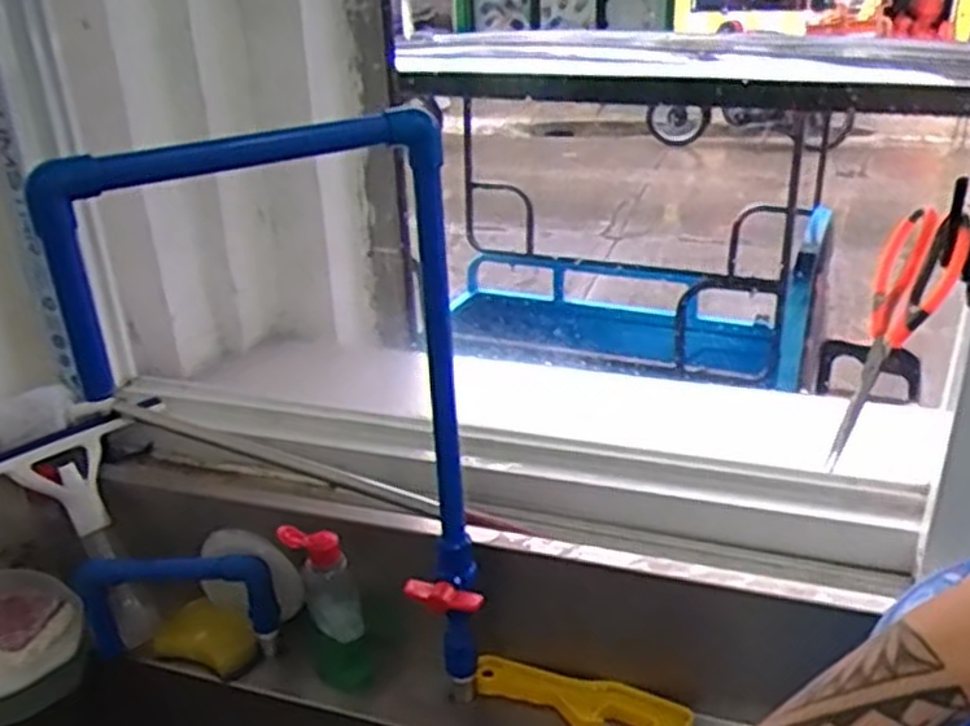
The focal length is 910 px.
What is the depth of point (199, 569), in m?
0.866
